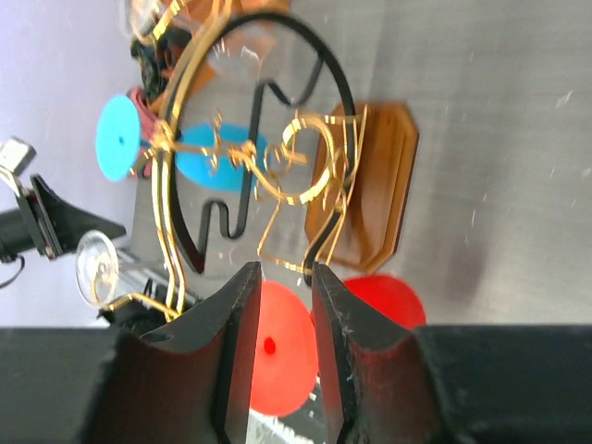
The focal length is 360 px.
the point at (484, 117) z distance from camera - 38.2 centimeters
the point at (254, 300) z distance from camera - 12.0 centimeters
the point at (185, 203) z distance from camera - 72.5 centimeters
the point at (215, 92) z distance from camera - 66.1 centimeters
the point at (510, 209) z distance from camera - 36.8 centimeters
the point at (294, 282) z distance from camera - 55.1 centimeters
